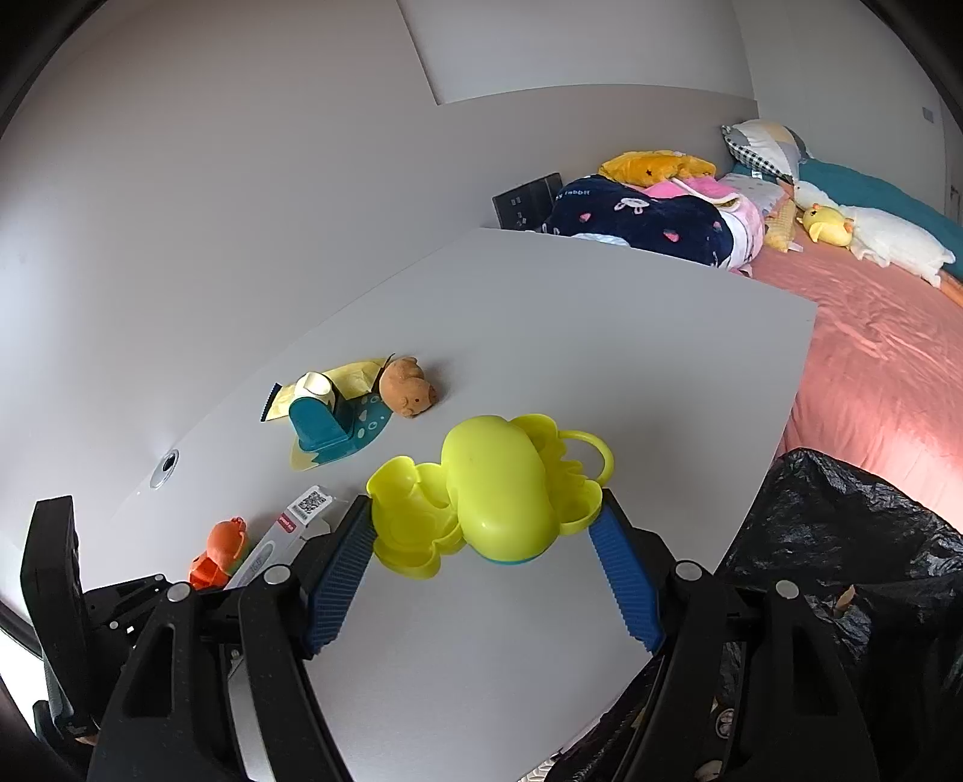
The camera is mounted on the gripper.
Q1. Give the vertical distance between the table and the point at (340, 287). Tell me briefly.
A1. It's 27 mm up.

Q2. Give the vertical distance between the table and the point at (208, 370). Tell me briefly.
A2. It's 46 mm up.

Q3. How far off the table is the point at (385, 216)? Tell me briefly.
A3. It's 84 mm up.

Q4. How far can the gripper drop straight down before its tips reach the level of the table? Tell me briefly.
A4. I'd estimate 61 mm.

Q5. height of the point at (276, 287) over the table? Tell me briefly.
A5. It's 78 mm up.

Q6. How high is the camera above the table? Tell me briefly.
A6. It's 173 mm up.

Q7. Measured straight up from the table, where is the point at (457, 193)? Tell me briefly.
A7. Its height is 68 mm.

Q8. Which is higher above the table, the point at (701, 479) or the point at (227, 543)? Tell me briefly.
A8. It's the point at (227, 543).

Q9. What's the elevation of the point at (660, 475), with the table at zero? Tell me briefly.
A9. It's 0 mm up.

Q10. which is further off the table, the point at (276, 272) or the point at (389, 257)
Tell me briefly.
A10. It's the point at (276, 272).

